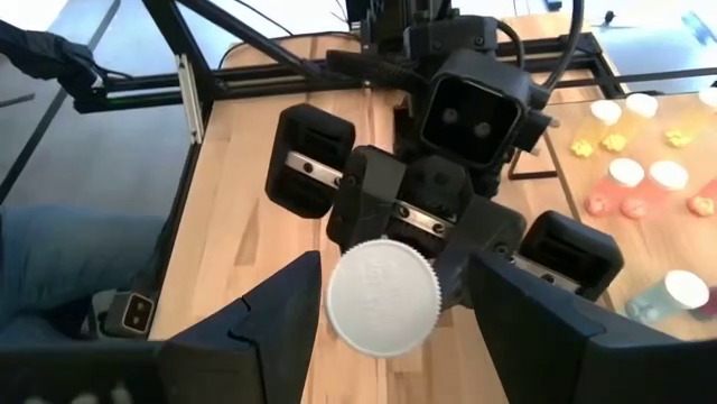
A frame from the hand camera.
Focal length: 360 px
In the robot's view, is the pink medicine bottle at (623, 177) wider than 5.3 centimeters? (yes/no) no
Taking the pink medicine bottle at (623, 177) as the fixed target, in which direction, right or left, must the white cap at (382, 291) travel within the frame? right
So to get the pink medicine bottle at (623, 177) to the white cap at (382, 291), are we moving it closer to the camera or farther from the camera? closer
